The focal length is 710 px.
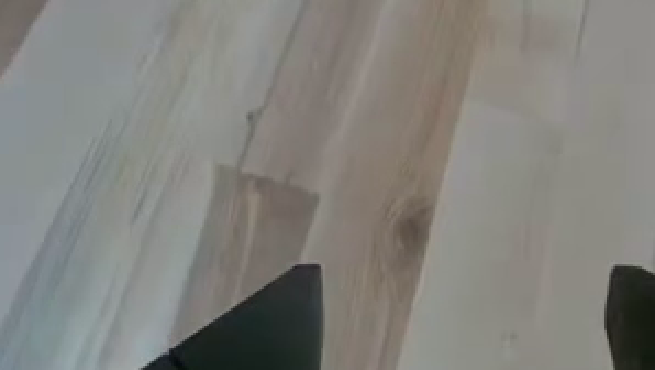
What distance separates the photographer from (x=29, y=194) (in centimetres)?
26.9

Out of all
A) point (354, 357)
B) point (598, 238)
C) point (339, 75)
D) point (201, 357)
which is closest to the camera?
point (201, 357)

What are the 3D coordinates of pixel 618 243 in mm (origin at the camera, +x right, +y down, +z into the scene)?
(114, 23, 267)

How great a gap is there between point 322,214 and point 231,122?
5.2 centimetres

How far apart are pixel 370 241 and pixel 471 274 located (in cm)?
3.9

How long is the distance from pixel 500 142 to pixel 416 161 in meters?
0.036

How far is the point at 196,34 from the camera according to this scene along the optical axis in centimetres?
30.1

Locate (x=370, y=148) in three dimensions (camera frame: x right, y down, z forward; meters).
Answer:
(0.018, -0.014, 0.281)

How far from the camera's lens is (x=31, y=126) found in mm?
281

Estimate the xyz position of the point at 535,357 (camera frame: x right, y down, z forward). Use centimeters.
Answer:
(7.5, 6.2, 24.9)

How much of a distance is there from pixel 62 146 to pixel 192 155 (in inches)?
1.85

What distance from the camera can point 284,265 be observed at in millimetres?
261

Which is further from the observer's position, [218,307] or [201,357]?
[218,307]

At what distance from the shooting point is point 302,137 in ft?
0.926

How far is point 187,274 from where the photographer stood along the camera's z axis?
0.258 m

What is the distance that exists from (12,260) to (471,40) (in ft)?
0.645

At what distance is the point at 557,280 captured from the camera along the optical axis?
261 millimetres

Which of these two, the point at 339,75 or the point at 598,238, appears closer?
the point at 598,238

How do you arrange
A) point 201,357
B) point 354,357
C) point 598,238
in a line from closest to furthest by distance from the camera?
point 201,357, point 354,357, point 598,238

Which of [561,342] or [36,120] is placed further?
[36,120]

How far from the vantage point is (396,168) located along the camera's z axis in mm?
278

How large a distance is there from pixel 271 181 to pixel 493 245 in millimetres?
87

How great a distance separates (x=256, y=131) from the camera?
0.283 metres
